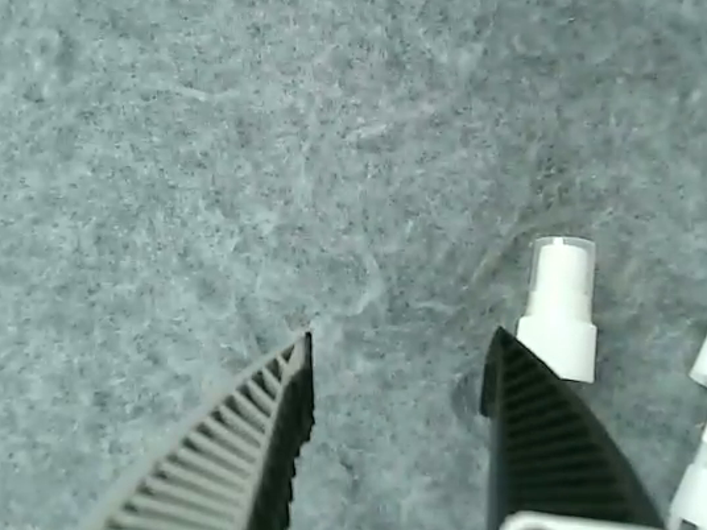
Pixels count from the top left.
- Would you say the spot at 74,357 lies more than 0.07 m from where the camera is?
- yes
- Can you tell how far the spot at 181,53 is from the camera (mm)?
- 196 mm
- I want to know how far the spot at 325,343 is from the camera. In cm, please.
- 18.1 cm
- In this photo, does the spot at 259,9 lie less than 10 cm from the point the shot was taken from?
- no
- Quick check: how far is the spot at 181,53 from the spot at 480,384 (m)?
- 0.141 m
